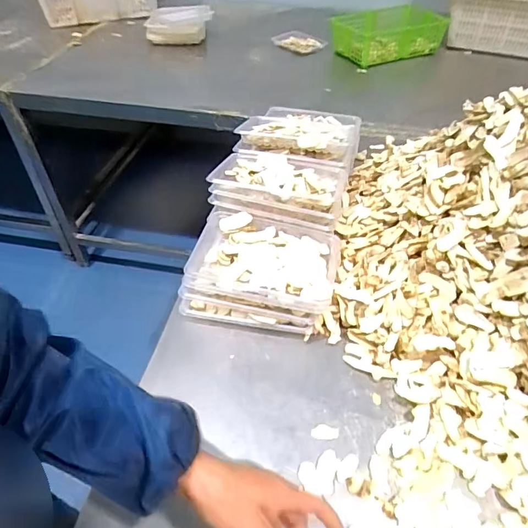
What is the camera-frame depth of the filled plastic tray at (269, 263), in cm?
64.9
